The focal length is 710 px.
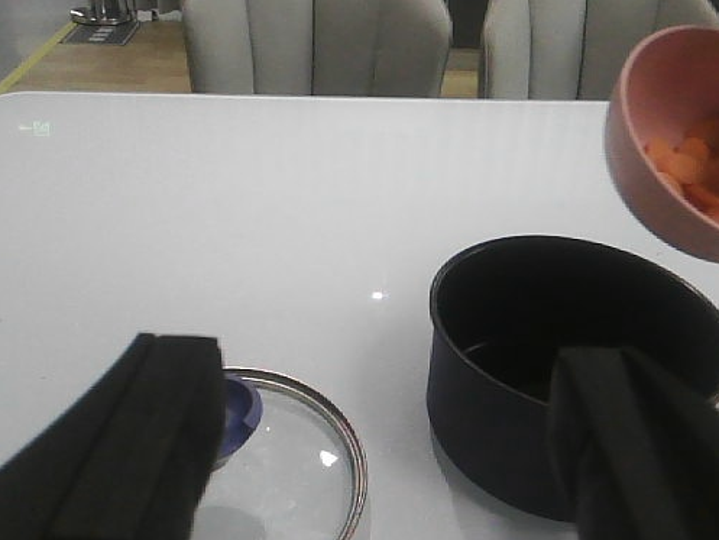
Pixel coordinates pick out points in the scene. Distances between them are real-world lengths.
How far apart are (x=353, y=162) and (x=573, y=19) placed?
81.1cm

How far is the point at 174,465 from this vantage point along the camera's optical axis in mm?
85

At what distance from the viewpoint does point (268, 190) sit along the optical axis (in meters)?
0.69

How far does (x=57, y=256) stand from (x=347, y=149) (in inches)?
12.83

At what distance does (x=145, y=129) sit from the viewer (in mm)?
793

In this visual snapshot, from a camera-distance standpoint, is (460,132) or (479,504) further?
(460,132)

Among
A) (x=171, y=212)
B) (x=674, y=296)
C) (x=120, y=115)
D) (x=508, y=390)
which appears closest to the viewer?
(x=508, y=390)

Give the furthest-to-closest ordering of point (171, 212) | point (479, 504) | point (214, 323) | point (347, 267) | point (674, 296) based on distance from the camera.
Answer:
point (171, 212) > point (347, 267) > point (214, 323) > point (674, 296) > point (479, 504)

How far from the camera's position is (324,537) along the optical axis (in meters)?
0.38

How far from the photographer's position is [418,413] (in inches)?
17.80

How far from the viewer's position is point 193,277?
0.57 meters

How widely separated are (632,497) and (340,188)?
2.069 feet

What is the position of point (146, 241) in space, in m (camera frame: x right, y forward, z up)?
(-0.180, 0.612, 0.025)

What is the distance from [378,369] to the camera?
48.3 centimetres

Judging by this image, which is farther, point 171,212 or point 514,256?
point 171,212

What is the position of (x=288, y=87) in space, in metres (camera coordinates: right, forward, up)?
(-0.138, 1.368, 0.355)

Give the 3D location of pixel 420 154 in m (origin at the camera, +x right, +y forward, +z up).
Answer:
(0.068, 0.781, 0.129)

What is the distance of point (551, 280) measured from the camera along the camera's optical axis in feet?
1.57

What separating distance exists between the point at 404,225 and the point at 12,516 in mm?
588

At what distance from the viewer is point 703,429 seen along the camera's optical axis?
8.4 cm

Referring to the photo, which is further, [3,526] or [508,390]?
[508,390]

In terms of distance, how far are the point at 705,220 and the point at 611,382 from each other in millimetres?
234

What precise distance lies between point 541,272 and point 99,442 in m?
0.42
